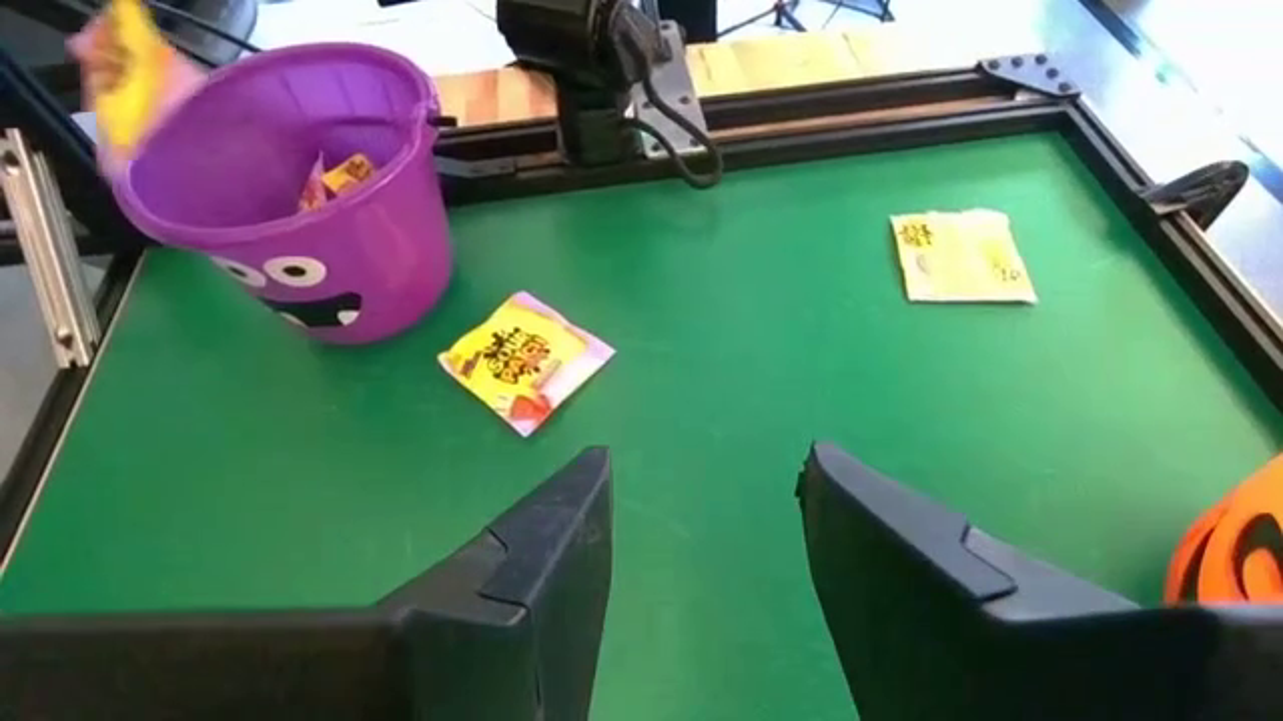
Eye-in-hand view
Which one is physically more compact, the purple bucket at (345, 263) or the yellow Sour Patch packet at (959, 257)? the yellow Sour Patch packet
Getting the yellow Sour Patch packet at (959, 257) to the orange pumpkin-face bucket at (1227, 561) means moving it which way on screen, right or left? right
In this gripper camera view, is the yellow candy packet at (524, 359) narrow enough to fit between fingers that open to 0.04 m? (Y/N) N
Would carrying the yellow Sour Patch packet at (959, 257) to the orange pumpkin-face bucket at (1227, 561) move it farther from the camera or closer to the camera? closer
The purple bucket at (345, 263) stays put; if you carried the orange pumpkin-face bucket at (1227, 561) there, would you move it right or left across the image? left
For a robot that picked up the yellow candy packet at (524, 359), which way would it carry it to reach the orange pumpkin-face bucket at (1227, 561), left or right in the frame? right
